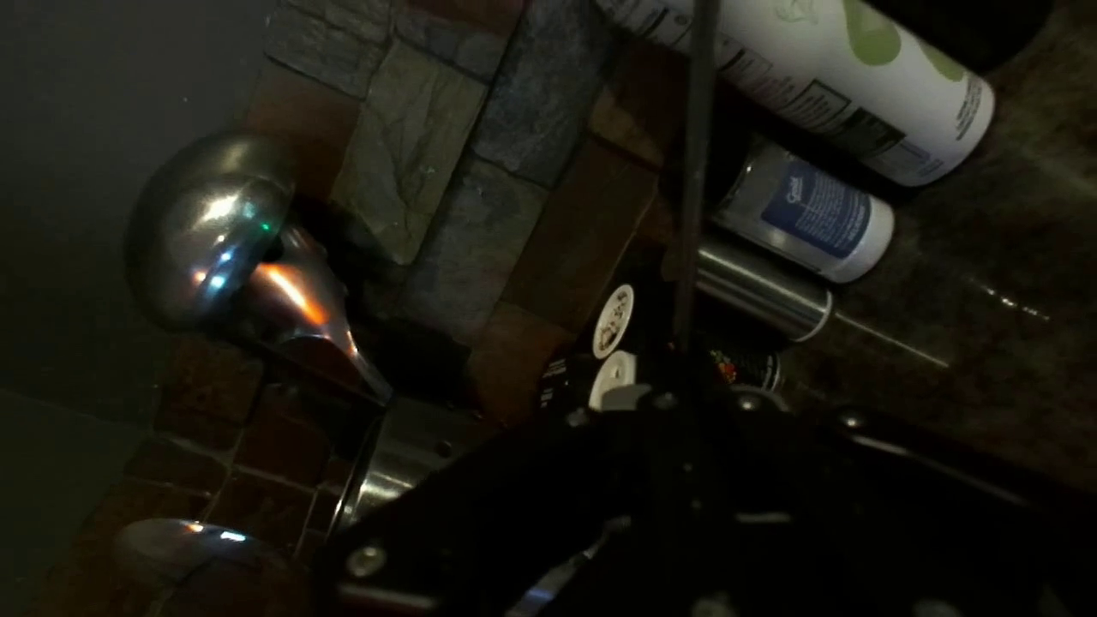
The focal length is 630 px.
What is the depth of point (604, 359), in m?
0.315
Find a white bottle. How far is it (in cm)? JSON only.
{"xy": [790, 206], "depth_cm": 27.7}
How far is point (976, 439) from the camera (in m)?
0.220
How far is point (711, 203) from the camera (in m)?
0.280
